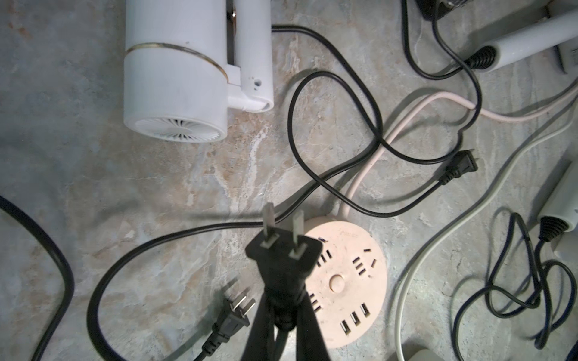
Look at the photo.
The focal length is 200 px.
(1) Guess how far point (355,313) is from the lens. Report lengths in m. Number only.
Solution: 0.189
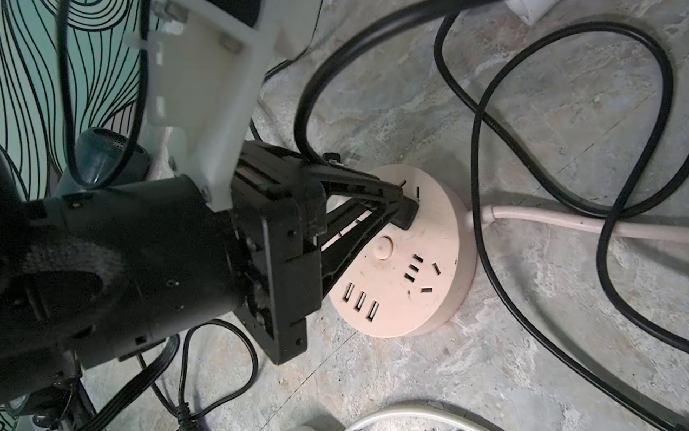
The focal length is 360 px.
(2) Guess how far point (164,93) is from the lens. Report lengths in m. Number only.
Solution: 0.140
